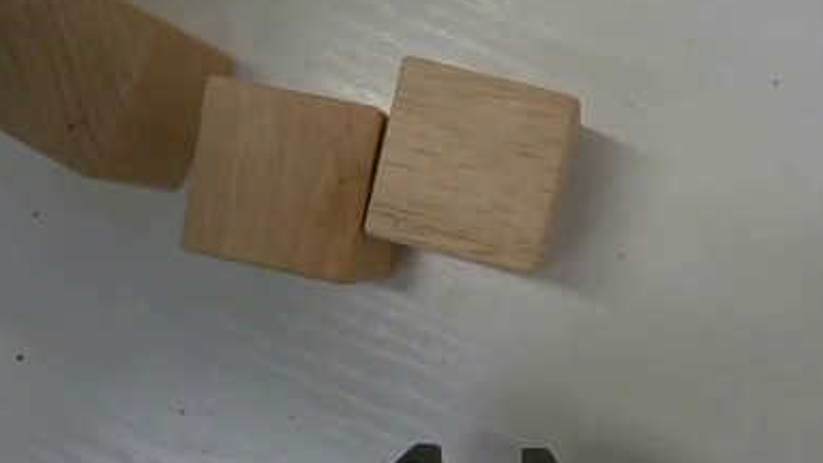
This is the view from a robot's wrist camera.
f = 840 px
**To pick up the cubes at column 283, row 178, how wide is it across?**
30 mm.

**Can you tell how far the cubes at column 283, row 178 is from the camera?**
138 mm.

